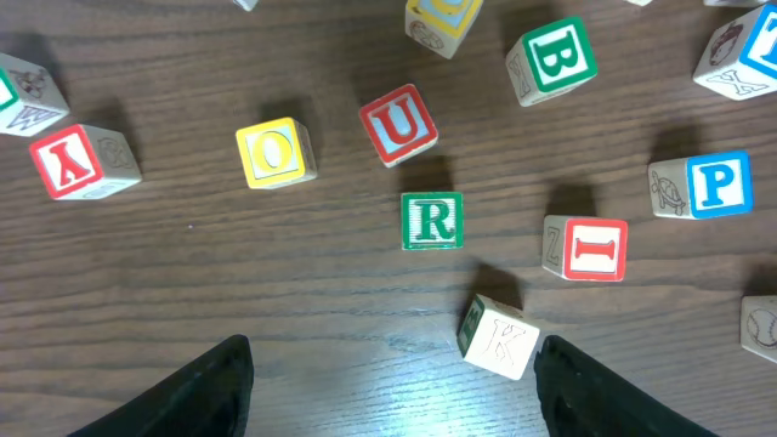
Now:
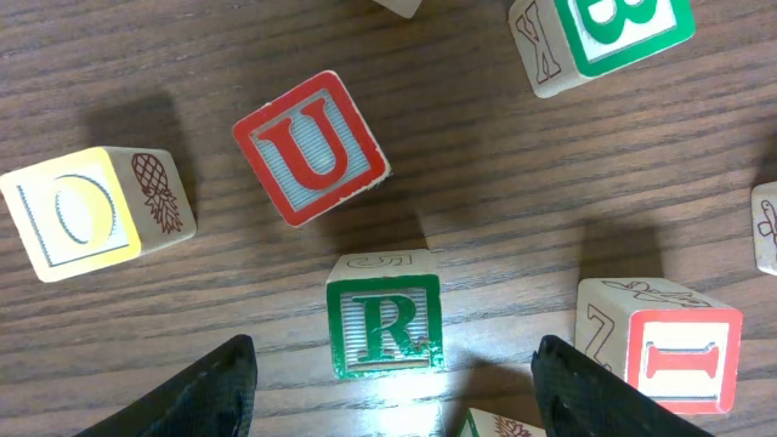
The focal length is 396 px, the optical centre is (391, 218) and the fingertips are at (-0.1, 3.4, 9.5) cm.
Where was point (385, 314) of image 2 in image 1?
[432, 213]
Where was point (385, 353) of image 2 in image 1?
[431, 236]
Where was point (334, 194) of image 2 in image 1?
[409, 147]
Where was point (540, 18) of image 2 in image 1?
[520, 62]
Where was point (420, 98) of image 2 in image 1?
[454, 104]
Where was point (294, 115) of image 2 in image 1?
[391, 105]
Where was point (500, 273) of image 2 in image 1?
[497, 210]
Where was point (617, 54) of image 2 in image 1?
[557, 82]
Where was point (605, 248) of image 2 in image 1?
[560, 197]
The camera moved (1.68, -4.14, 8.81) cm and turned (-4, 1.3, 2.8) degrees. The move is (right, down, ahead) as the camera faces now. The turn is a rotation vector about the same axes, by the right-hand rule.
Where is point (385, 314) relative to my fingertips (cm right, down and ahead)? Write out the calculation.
Match in image 1: (432, 213)
Lens distortion: small
Corrected for the turn = (432, 213) rotated by (4, -1.3, -2.8) degrees = (422, 184)
Shift in y = 184 - 314 = -130 px
Pixels from centre = 184 - 218 = -34 px
Depth = (focal length * move down - pixels from centre * move ahead) / shift = (396 * (-4.14) - (-34) * 8.81) / (-130) = (-1639.44 - (-299.54)) / (-130) = -1339.9 / (-130) = 10.3 cm
Right of the camera = (x - centre x) * depth / focal length = (385 - 391) * 10.3 / 396 = -0.2 cm
Down from the camera = (y - centre y) * depth / focal length = (314 - 218) * 10.3 / 396 = 2.5 cm
From the fingertips = (right, down, depth) - fingertips = (-0.2, 2.5, 10.3) - (-0.1, 3.4, 9.5) = (-0.1, -0.9, 0.8) cm
Is that point where the fingertips would close? maybe
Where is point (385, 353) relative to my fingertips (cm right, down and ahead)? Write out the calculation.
Match in image 1: (431, 236)
Lens distortion: small
Corrected for the turn = (431, 236) rotated by (4, -1.3, -2.8) degrees = (422, 207)
Shift in y = 207 - 353 = -146 px
Pixels from centre = 207 - 218 = -11 px
Depth = (focal length * move down - pixels from centre * move ahead) / shift = (396 * (-4.14) - (-11) * 8.81) / (-146) = (-1639.44 - (-96.91)) / (-146) = -1542.53 / (-146) = 10.6 cm
Right of the camera = (x - centre x) * depth / focal length = (385 - 391) * 10.6 / 396 = -0.2 cm
Down from the camera = (y - centre y) * depth / focal length = (353 - 218) * 10.6 / 396 = 3.6 cm
From the fingertips = (right, down, depth) - fingertips = (-0.2, 3.6, 10.6) - (-0.1, 3.4, 9.5) = (-0.1, 0.2, 1.1) cm
Is that point where the fingertips would close? maybe
